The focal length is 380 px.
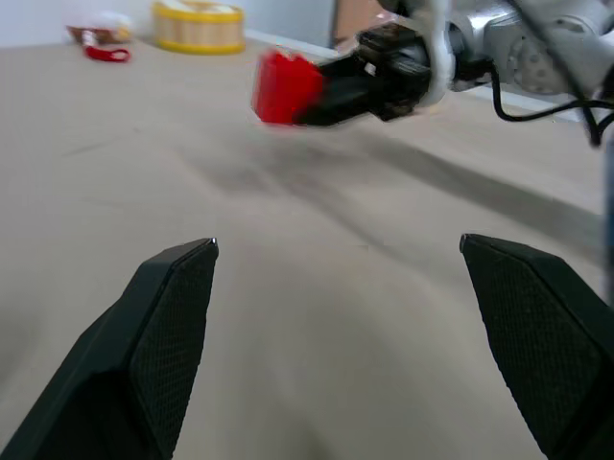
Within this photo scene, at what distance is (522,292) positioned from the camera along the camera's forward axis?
75 mm

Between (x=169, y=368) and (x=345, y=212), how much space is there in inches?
8.59

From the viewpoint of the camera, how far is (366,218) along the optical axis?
0.891ft

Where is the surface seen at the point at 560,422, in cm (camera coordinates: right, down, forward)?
(4.4, 3.4, 6.4)

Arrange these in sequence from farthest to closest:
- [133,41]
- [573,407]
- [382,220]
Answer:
[133,41] → [382,220] → [573,407]

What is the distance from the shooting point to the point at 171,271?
75mm

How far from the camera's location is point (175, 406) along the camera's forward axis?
0.230 ft

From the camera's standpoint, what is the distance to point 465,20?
284 mm

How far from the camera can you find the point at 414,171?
34.8cm

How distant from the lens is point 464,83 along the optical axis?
315mm

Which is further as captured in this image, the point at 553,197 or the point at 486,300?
the point at 553,197

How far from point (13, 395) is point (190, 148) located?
23.7 cm

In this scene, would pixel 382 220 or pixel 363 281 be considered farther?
pixel 382 220

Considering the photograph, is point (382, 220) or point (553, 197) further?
point (553, 197)

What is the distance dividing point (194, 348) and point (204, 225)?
0.173 metres

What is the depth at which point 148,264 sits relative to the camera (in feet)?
0.255

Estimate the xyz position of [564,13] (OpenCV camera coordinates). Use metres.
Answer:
(0.176, -0.147, 0.256)

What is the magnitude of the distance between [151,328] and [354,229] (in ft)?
0.673

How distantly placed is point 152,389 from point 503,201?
1.061 feet

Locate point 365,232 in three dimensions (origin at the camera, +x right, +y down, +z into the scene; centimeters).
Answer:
(3.9, 0.3, 25.8)

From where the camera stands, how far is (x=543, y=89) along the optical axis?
28.2 cm

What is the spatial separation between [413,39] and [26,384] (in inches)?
11.56

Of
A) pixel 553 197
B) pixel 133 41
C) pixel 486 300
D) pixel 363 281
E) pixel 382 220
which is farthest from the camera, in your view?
pixel 133 41
